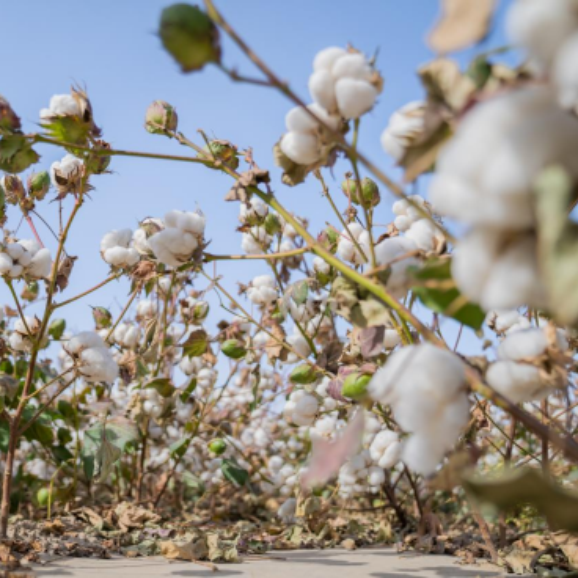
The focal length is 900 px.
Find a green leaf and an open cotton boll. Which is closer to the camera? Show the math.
Green leaf: pixel (572, 252), depth: about 45.3 cm
Open cotton boll: pixel (424, 401), depth: about 54.8 cm
Compare the depths: 45.3 < 54.8
Closer: green leaf
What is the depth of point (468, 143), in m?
0.457
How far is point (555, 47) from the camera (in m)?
0.447
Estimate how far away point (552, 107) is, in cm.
45.5
